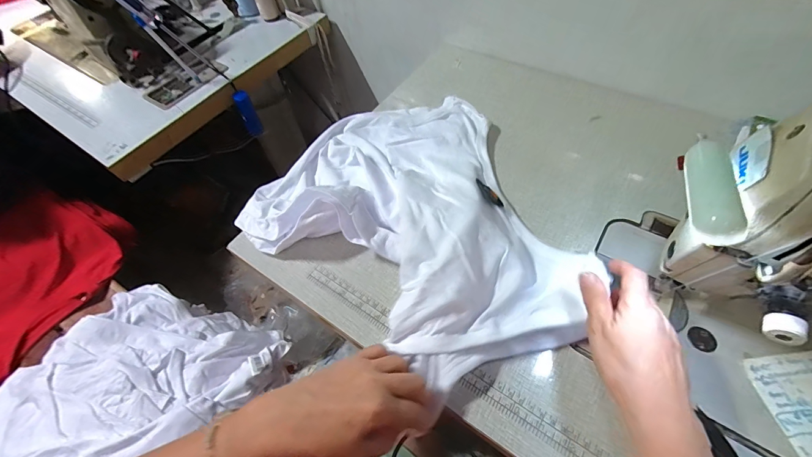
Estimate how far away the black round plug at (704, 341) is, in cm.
33.3
